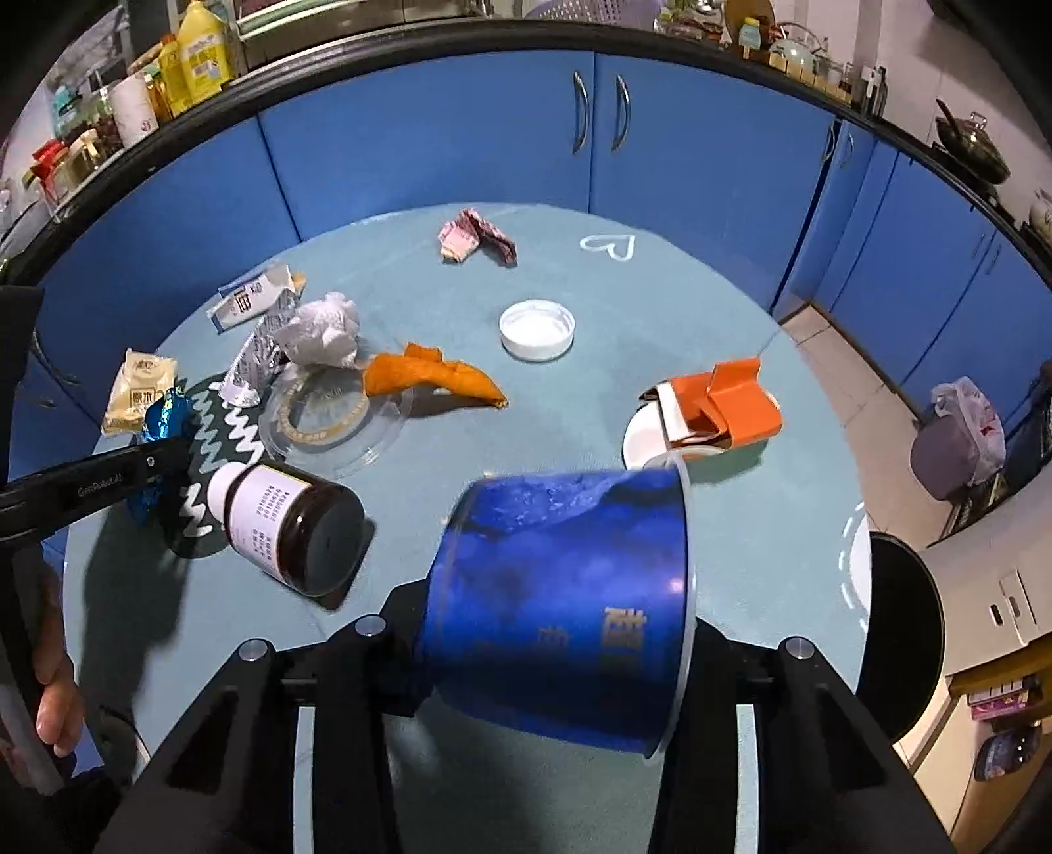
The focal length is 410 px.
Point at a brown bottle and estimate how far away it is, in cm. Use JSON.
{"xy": [289, 518], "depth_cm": 11.7}
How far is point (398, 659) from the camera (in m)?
0.071
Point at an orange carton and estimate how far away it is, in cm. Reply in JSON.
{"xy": [723, 400], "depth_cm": 15.5}
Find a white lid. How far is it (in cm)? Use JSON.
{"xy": [535, 329], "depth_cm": 21.4}
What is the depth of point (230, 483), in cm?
13.5
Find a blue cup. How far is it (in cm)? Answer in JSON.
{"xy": [565, 538], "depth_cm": 7.9}
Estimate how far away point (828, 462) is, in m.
0.169
